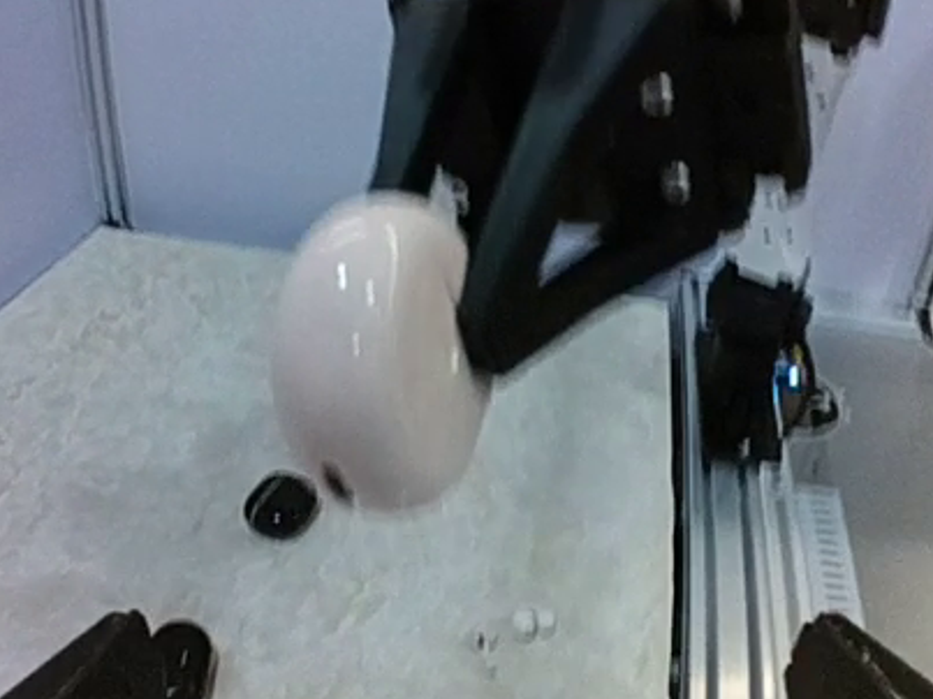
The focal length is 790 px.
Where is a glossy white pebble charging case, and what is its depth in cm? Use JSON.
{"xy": [380, 401], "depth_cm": 10.5}
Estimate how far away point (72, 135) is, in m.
0.885
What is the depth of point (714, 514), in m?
0.564
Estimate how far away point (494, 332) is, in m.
0.125
